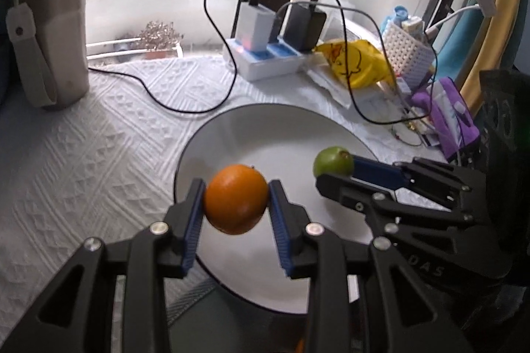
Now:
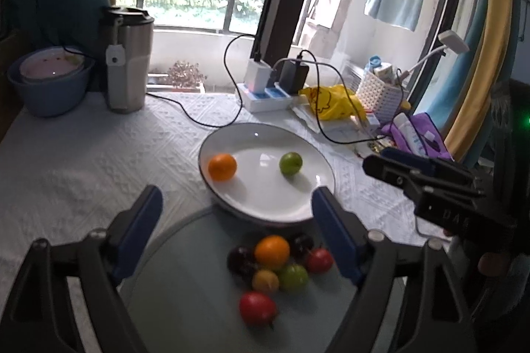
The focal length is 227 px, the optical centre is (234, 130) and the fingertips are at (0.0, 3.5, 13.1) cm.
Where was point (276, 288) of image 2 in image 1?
out of view
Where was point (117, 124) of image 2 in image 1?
[48, 130]
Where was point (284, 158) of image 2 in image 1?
[322, 161]
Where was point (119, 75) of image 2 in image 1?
[31, 52]
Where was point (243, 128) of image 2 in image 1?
[247, 113]
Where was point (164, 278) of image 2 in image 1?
out of view
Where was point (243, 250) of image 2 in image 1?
out of view
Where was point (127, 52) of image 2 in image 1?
[40, 12]
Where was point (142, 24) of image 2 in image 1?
out of view
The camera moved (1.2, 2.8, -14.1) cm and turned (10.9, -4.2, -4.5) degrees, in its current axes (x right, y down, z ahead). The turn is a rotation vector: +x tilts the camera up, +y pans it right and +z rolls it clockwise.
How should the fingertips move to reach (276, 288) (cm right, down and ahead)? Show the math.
Match in image 1: out of view, so can't triangulate
Estimated depth ≈ 16.0 cm
Right of the camera ≈ 3.6 cm
Down from the camera ≈ 13.8 cm
Offset = (right, down, depth) − fingertips = (3.6, 13.8, 16.0) − (0.0, 3.5, 13.1) = (3.6, 10.3, 2.9) cm
Between the fingers? no
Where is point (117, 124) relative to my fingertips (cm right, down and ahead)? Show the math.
Match in image 1: (48, 130)
Lens distortion: too large to triangulate
Estimated depth ≈ 31.6 cm
Right of the camera ≈ -18.0 cm
Down from the camera ≈ -0.9 cm
Offset = (right, down, depth) − fingertips = (-18.0, -0.9, 31.6) − (0.0, 3.5, 13.1) = (-18.0, -4.4, 18.5) cm
Between the fingers? no
